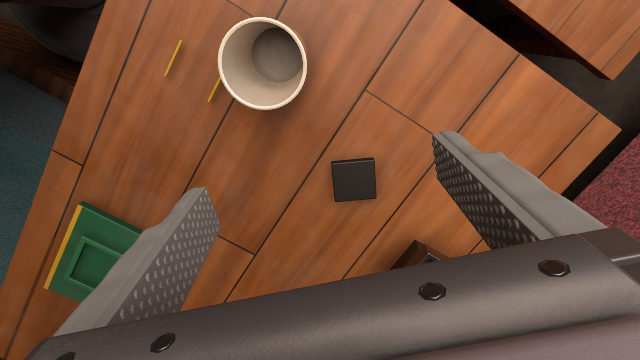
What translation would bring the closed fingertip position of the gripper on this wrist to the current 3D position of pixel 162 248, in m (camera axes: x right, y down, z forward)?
(-0.057, 0.023, -0.051)

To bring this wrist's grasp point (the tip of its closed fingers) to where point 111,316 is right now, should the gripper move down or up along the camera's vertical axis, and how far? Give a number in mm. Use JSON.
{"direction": "down", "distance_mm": 36}

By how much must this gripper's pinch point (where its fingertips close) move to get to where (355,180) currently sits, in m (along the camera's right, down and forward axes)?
(0.042, -0.001, 0.270)

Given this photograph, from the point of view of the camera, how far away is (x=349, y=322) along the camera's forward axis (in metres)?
0.064

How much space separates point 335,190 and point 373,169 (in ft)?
0.173

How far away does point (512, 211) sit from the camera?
0.103m

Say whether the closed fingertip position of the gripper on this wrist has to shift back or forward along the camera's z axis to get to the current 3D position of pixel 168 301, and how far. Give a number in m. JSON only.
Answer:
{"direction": "back", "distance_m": 0.055}

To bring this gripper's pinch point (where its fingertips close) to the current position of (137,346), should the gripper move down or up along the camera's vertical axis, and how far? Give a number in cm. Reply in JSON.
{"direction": "down", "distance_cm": 3.0}

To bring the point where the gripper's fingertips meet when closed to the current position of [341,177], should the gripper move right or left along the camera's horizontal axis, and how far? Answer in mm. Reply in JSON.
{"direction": "right", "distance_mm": 25}

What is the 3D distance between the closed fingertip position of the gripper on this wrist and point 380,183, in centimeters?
29.1

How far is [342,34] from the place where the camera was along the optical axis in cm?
40.3

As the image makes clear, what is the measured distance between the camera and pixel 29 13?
0.870 m

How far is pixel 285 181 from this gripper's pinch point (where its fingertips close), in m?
0.286

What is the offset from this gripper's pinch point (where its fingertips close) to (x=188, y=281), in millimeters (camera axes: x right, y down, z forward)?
(-52, 38, -38)

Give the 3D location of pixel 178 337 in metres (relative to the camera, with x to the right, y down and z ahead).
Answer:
(-0.027, 0.030, 0.071)

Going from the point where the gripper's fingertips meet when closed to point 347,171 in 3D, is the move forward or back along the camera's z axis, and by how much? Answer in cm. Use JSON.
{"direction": "forward", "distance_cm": 26.5}

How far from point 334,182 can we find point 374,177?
48mm

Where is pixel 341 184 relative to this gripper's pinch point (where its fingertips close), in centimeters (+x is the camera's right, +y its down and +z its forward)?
(2.5, 0.4, 27.2)

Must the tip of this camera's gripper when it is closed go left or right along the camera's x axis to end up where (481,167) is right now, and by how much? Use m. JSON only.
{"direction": "right", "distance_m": 0.055}

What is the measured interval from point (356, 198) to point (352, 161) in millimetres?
48
